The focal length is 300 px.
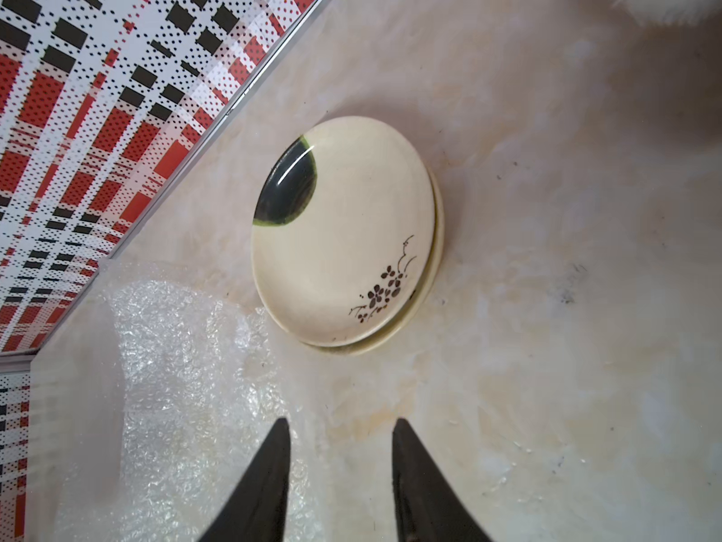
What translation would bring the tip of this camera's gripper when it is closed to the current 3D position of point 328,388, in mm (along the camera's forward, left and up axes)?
(136, 18, -34)

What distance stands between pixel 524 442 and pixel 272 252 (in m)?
0.211

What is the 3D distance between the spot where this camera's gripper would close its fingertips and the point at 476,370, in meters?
0.119

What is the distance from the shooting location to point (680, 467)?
0.146 meters

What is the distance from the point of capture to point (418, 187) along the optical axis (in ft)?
0.649

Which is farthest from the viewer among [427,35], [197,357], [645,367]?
[197,357]

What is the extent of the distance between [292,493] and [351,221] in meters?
0.201

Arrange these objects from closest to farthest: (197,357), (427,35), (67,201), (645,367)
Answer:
(645,367), (427,35), (197,357), (67,201)

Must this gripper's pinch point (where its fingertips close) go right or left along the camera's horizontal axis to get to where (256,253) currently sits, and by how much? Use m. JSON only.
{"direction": "left", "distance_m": 0.083}

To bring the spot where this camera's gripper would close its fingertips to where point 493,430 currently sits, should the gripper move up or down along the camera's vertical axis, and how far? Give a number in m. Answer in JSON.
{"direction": "down", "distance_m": 0.034}

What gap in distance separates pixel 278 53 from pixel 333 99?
0.125m

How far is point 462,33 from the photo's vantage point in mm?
225

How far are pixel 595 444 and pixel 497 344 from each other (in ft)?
0.191

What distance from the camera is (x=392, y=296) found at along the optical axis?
0.657 feet

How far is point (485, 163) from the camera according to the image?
20.2 cm

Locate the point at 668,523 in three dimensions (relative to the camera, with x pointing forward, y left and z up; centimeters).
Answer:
(14.5, -13.2, -10.2)

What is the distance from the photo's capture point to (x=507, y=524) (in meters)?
0.170

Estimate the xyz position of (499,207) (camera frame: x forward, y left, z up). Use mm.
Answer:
(195, -84, 36)

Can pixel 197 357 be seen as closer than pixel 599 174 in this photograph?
No

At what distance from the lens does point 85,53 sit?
0.287 meters

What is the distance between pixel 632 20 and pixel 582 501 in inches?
9.33

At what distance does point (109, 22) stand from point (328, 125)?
0.851 feet

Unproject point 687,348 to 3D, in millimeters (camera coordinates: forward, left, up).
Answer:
(150, -146, -32)

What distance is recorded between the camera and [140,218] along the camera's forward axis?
1.507 feet

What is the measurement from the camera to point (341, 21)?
0.291m

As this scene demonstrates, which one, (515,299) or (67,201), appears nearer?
(515,299)

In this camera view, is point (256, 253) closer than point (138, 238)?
Yes
